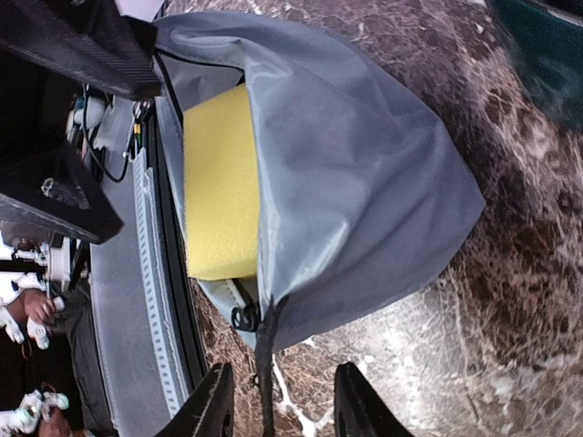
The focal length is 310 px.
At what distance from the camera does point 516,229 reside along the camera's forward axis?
0.112m

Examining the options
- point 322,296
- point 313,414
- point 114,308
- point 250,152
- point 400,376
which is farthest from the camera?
point 114,308

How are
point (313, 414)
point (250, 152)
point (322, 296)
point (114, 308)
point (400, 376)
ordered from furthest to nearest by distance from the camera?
point (114, 308)
point (313, 414)
point (400, 376)
point (250, 152)
point (322, 296)

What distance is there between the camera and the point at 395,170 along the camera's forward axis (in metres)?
0.097

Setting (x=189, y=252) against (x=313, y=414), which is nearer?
(x=189, y=252)

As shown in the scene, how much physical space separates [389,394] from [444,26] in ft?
0.684

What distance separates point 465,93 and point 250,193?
120 millimetres

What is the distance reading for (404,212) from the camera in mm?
97

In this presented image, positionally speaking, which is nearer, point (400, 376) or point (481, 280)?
point (481, 280)

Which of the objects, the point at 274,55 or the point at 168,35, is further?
the point at 168,35

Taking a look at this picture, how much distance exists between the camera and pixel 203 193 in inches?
4.69

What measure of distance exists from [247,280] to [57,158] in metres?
0.109

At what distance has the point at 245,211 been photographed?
10.8 cm

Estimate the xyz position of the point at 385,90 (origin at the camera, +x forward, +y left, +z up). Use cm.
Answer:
(11.9, -4.3, 5.4)

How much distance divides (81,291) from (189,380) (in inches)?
30.50

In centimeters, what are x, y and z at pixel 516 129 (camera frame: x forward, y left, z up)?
(11.3, -10.9, 4.2)

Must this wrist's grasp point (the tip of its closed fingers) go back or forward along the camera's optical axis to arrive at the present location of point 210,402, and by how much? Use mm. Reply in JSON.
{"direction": "back", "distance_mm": 25}

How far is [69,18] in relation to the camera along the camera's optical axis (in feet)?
0.262

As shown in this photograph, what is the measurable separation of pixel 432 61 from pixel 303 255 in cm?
13.7

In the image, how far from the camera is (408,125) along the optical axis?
11.4 centimetres

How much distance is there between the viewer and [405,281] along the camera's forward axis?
0.363ft

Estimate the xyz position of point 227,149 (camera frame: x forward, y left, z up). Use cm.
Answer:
(12.1, 2.2, 2.8)

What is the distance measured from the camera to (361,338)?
16.5 cm

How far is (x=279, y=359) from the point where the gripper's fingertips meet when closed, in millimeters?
124

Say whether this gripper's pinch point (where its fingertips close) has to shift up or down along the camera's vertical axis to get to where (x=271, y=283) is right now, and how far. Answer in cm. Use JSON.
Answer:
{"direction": "up", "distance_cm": 3.4}

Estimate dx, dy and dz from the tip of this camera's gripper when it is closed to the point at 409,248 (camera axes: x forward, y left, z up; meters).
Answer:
(0.009, -0.044, 0.042)

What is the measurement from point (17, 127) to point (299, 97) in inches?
5.25
